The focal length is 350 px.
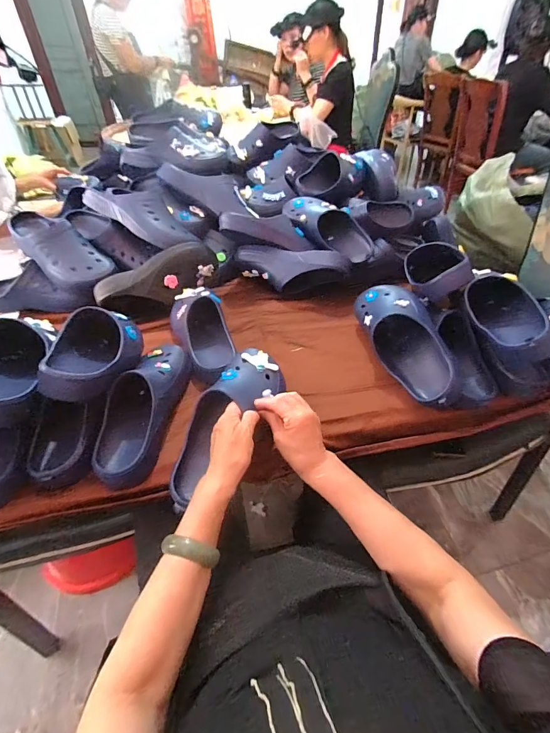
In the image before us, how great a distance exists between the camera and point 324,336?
731 millimetres

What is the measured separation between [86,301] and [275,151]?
2.312ft

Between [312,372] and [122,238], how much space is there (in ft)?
1.821

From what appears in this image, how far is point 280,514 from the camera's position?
3.644ft

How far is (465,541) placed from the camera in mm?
1015

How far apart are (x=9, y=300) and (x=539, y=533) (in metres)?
1.546

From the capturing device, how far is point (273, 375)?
1.940 feet

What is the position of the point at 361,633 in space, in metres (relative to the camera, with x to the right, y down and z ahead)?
(0.086, 0.265, 0.358)

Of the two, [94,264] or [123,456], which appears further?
[94,264]

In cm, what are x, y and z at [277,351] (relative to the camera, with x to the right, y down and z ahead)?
(0.6, -3.1, 71.6)

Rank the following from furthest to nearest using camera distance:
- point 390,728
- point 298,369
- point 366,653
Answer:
1. point 298,369
2. point 366,653
3. point 390,728

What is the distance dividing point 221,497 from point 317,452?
13.4 centimetres

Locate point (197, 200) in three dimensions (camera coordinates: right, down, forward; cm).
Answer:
(-20.7, -44.3, 93.6)

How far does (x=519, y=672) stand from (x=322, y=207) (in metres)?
0.887

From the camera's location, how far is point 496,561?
979mm

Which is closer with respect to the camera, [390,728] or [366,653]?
[390,728]

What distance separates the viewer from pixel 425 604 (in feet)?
1.289

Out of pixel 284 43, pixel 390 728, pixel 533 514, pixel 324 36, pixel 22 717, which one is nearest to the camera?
pixel 390 728

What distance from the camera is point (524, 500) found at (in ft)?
3.576

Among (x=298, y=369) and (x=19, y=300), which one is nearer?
(x=298, y=369)

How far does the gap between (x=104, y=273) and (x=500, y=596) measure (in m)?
1.290

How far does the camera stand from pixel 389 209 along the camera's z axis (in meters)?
0.946

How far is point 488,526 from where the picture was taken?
1034 millimetres
